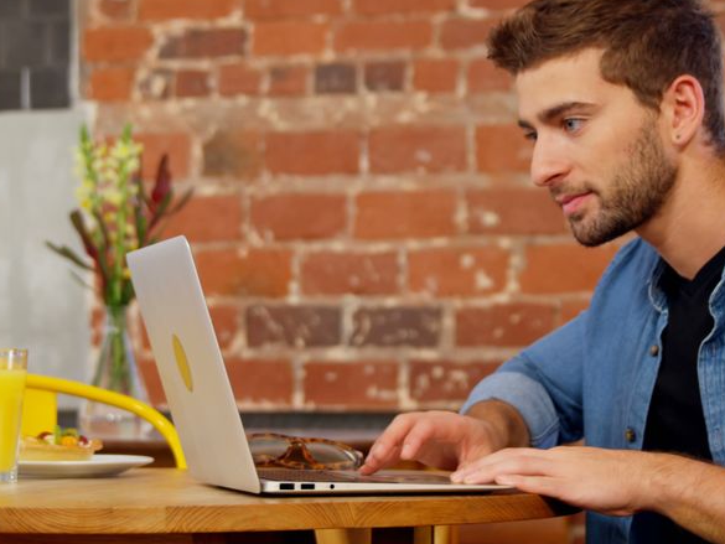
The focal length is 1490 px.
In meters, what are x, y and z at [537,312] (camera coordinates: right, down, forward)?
(0.38, 0.09, 3.24)

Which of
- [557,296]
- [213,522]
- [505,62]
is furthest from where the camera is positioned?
[557,296]

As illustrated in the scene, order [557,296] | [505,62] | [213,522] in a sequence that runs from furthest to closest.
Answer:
1. [557,296]
2. [505,62]
3. [213,522]

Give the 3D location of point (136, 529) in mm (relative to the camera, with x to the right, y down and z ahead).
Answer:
(-184, 211, 1215)

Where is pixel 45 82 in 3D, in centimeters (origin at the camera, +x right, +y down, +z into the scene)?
(-77, -46, 362)

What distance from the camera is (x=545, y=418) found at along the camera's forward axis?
1927 millimetres

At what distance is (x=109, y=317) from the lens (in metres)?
2.82

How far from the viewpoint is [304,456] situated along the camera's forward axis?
152 cm

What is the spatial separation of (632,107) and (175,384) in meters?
0.63

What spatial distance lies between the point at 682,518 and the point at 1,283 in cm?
245

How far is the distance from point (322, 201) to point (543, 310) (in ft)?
1.81

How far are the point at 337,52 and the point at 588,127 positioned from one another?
168 cm

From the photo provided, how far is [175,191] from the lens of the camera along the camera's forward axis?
3.38 meters

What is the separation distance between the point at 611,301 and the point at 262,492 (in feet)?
2.46

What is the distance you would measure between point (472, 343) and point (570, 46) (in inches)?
63.2

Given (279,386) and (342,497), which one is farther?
(279,386)

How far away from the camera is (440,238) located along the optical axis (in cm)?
329

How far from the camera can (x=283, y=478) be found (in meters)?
1.42

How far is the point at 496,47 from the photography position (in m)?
1.79

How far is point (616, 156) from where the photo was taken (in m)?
1.74

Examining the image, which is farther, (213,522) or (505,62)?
(505,62)

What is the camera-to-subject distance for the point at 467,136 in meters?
3.28
